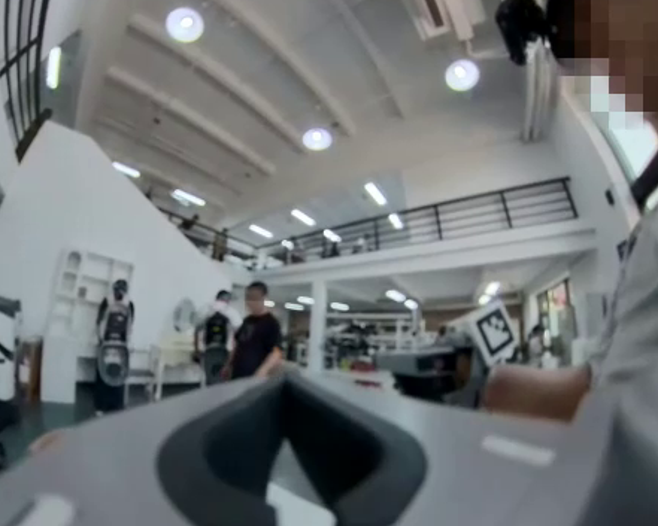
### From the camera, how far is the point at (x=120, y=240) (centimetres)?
About 231.7 cm.

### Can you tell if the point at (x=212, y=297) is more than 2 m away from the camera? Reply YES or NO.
YES.

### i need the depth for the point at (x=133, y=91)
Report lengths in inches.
About 129.0 in.

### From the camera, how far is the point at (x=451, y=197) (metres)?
About 4.183 m.

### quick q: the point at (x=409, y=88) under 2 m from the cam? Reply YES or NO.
NO.

